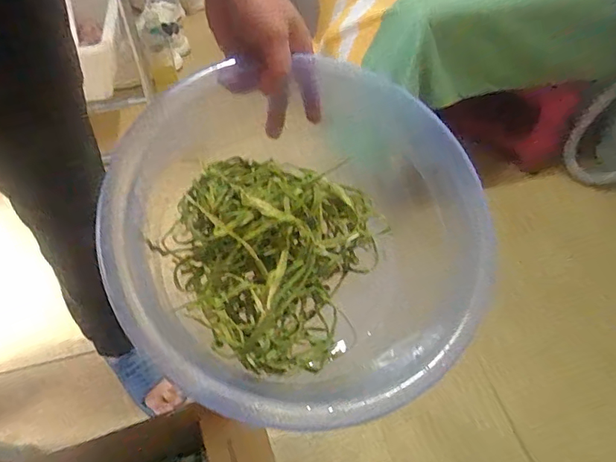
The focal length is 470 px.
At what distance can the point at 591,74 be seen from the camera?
0.555 meters

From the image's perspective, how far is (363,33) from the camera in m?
1.010

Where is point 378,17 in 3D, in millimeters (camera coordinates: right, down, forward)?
(147, -442, 971)

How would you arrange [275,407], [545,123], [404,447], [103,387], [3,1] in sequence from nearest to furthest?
[275,407], [3,1], [545,123], [404,447], [103,387]

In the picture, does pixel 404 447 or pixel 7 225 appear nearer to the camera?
pixel 404 447

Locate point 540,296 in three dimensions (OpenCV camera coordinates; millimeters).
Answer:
(445, 125, 891)

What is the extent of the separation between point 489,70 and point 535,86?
6.32 inches

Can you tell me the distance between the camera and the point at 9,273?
4.211 feet

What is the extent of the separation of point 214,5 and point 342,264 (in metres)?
0.269

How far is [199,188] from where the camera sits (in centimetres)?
44.2

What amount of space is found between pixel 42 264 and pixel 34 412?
0.505 metres

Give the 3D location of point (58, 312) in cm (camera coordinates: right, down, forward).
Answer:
(-67.8, 22.2, 129.0)

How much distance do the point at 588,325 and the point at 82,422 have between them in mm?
954

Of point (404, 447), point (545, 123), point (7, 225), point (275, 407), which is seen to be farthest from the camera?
point (7, 225)

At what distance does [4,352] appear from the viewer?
4.091 ft

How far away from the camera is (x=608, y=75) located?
51.1 centimetres

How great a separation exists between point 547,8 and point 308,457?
0.845 m

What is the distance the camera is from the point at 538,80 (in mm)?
746

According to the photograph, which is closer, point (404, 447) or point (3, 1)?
point (3, 1)

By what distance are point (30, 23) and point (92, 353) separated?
70.3 cm

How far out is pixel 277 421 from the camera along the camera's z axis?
32.8 centimetres

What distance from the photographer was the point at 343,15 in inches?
42.33

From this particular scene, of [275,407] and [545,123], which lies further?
[545,123]
